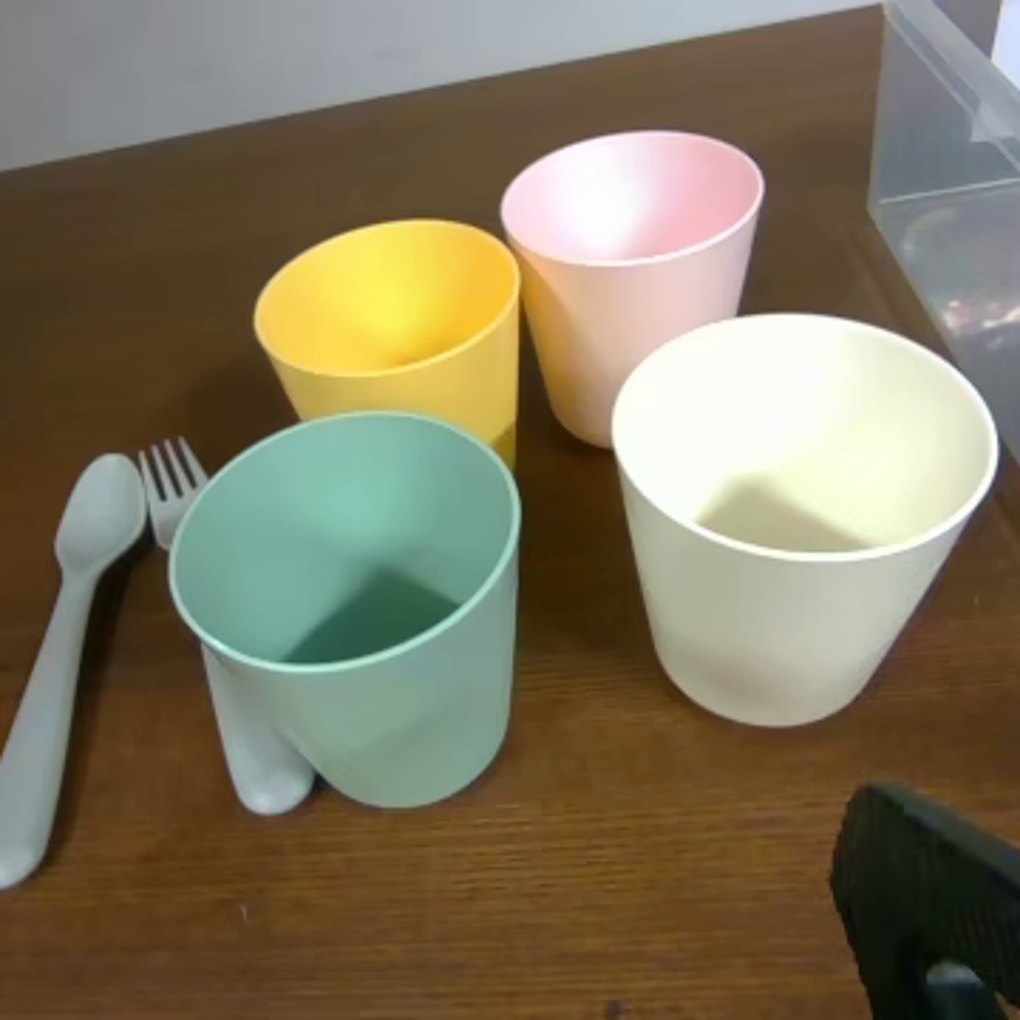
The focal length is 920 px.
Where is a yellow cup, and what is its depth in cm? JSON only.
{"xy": [389, 307], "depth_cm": 29.9}
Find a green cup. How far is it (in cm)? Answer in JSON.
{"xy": [344, 548], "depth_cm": 25.0}
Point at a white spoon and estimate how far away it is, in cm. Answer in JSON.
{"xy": [106, 511], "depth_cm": 33.2}
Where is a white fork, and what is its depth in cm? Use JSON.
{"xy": [270, 769], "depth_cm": 25.2}
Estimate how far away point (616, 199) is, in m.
0.308
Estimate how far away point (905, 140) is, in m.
0.340
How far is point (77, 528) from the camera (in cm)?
32.9
